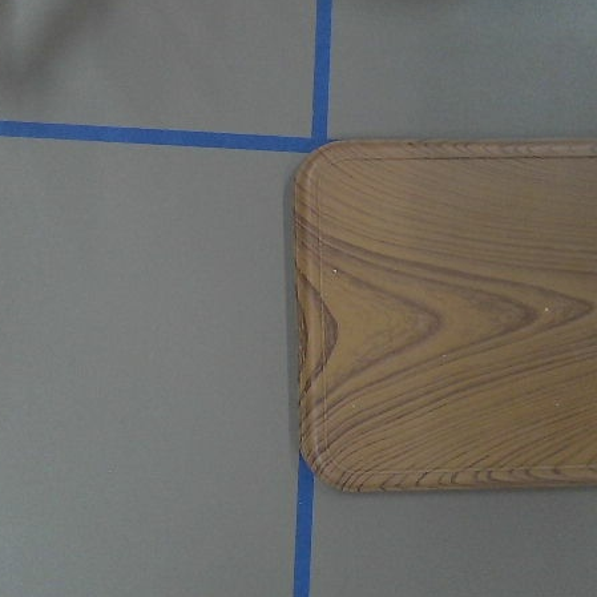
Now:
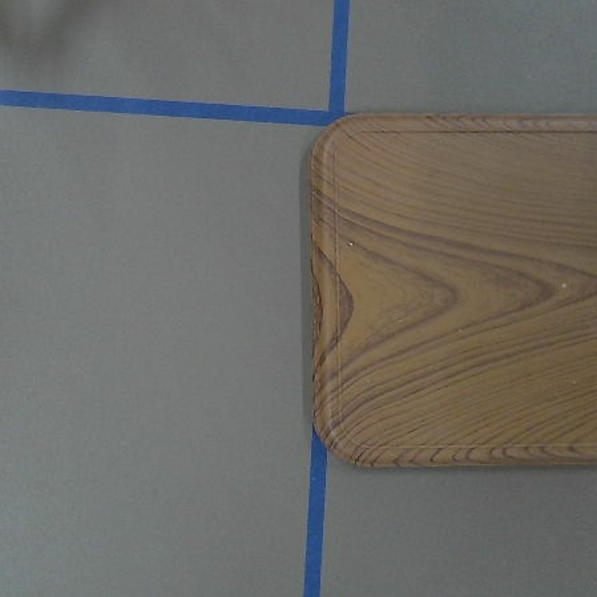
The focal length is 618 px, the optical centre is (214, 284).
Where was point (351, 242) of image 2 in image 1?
[335, 269]
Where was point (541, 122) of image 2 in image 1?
[522, 147]
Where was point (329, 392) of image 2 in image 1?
[315, 418]
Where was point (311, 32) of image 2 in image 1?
[293, 59]
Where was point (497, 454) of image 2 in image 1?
[482, 477]
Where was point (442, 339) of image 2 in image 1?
[426, 364]
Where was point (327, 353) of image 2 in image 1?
[313, 379]
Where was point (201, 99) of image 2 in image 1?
[184, 127]
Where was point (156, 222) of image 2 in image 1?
[141, 251]
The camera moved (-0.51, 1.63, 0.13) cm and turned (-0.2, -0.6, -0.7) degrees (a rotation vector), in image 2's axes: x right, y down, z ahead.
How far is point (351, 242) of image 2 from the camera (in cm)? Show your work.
Same point in image 1: (335, 269)
Lens distortion: small
Corrected for the turn = (335, 269) rotated by (0.2, 0.6, 0.7) degrees = (342, 268)
Disparity in y = 268 - 242 = 26 px
Pixels from centre = 268 - 284 = -16 px
Depth = (focal length · move down - pixels from centre · move ahead) / disparity = (618 · 1.63 - (-16) · 0.13) / 26 = (1007.34 - (-2.08)) / 26 = 1009.42 / 26 = 38.8 cm
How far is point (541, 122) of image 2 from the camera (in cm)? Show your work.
Same point in image 1: (522, 147)
Lens distortion: small
Corrected for the turn = (522, 147) rotated by (0.2, 0.6, 0.7) degrees = (532, 148)
Disparity in y = 148 - 122 = 26 px
Pixels from centre = 148 - 284 = -136 px
Depth = (focal length · move down - pixels from centre · move ahead) / disparity = (618 · 1.63 - (-136) · 0.13) / 26 = (1007.34 - (-17.68)) / 26 = 1025.02 / 26 = 39.4 cm
